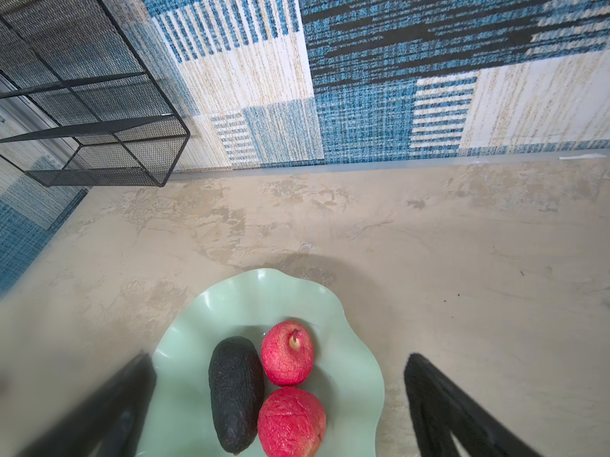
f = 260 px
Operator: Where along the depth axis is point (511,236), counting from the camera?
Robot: About 0.326 m.
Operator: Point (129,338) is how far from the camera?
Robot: About 0.345 m.
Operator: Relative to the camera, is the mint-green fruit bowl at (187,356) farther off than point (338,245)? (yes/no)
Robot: No.
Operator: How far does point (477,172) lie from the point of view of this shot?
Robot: About 0.385 m.
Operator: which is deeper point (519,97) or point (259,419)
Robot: Point (519,97).
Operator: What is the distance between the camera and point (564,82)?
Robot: About 0.341 m.
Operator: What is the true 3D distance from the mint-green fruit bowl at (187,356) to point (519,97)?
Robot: About 0.510 m.
